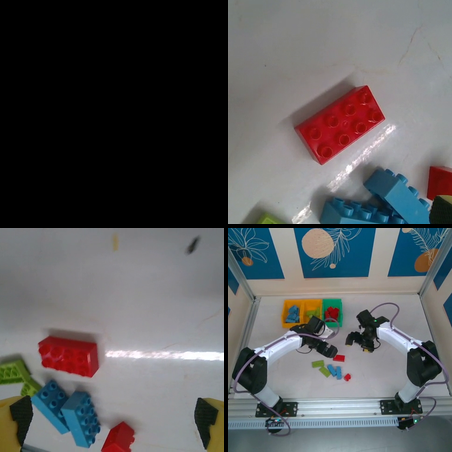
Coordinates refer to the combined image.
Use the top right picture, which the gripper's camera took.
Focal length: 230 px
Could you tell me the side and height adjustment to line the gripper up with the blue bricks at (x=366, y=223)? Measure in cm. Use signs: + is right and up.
[+3.9, -6.8]
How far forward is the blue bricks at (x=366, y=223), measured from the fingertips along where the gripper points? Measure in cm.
5.1
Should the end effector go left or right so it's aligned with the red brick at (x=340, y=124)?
right
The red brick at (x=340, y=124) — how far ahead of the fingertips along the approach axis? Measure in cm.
8.6
